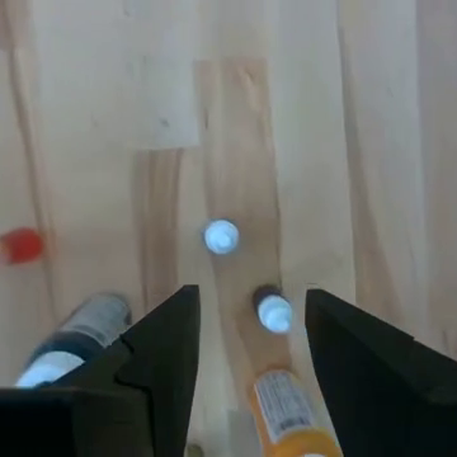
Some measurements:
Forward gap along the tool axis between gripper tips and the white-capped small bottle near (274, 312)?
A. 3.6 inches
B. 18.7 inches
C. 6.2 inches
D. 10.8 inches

A

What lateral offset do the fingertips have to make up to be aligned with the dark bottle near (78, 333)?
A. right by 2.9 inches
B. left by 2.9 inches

B

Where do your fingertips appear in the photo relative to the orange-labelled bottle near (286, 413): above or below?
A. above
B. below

A

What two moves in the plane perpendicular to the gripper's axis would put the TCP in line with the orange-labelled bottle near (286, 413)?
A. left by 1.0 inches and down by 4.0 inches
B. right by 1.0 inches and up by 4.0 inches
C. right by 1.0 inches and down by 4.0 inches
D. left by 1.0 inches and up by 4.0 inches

C

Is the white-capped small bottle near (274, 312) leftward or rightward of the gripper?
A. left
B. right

B

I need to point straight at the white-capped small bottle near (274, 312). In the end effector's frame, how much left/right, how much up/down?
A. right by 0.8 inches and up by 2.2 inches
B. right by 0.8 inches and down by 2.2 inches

B

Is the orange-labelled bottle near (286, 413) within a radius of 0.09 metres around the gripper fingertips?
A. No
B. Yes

A

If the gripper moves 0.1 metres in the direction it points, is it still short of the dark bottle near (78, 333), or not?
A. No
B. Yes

A

